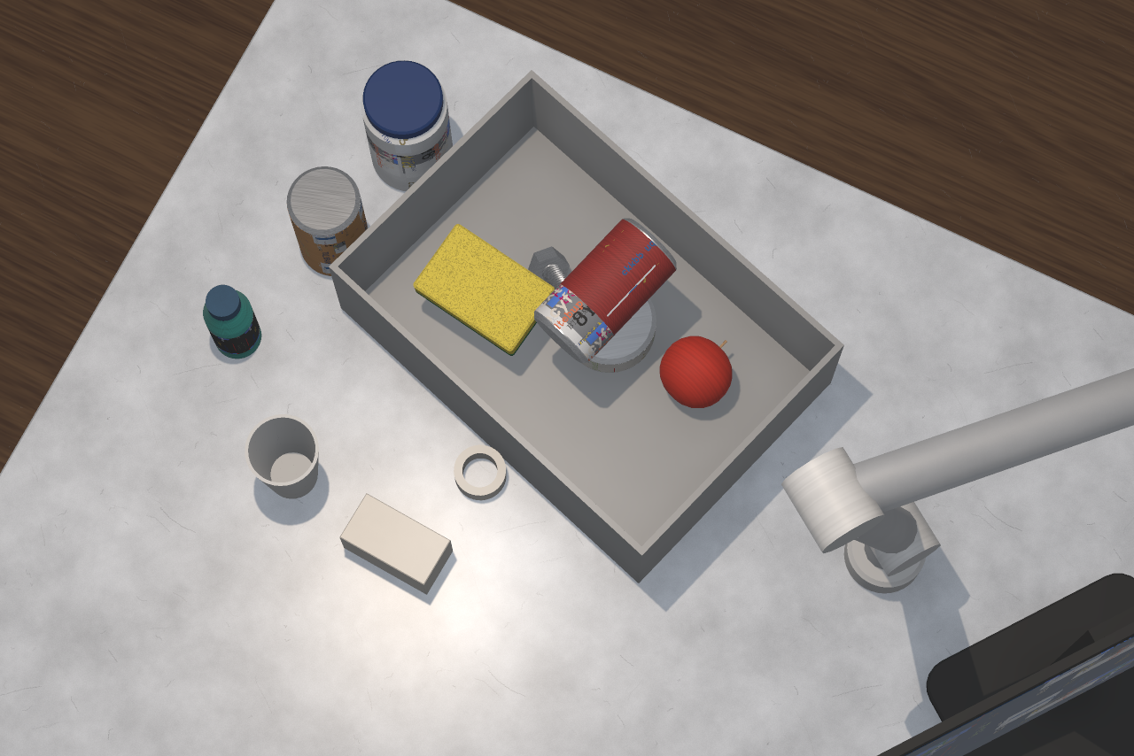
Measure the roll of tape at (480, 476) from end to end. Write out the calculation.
Actual size ≈ 5.0 cm
Opposite edges: (480, 445), (480, 499)
Size in pixels = 499 − 445 = 54 px
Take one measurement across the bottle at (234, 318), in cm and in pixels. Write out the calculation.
Actual size ≈ 4.3 cm
Opposite edges: (209, 330), (253, 311)
Size in pixels = √((253 − 209)² + (330 − 311)²) = 48 px
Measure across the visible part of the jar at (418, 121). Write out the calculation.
Actual size ≈ 7.6 cm
Opposite edges: (366, 133), (448, 115)
Size in pixels = √((448 − 366)² + (133 − 115)²) = 84 px
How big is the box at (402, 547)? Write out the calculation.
Actual size ≈ 9.3 cm
Opposite edges: (351, 518), (441, 569)
Size in pixels = √((441 − 351)² + (569 − 518)²) = 103 px
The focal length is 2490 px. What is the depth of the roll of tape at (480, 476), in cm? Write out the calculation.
Distance = focal length × actual size / size in pixels = 2490 × 5.0 / 54 = 230.6 cm
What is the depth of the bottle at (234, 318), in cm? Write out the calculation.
Distance = focal length × actual size / size in pixels = 2490 × 4.3 / 48 = 223.1 cm
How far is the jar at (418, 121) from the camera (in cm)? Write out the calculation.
Distance = focal length × actual size / size in pixels = 2490 × 7.6 / 84 = 225.3 cm
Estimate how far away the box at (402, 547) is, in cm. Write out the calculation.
Distance = focal length × actual size / size in pixels = 2490 × 9.3 / 103 = 224.8 cm
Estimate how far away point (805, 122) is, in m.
3.135
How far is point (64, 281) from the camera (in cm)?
307.9
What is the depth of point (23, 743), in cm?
220.9
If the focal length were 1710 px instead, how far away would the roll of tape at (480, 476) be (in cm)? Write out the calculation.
Distance = focal length × actual size / size in pixels = 1710 × 5.0 / 54 = 158.3 cm
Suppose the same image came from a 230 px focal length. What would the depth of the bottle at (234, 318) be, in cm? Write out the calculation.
Distance = focal length × actual size / size in pixels = 230 × 4.3 / 48 = 20.6 cm
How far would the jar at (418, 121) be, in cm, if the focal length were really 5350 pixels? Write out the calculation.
Distance = focal length × actual size / size in pixels = 5350 × 7.6 / 84 = 484.0 cm
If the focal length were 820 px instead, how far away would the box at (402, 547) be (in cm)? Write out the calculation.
Distance = focal length × actual size / size in pixels = 820 × 9.3 / 103 = 74.0 cm
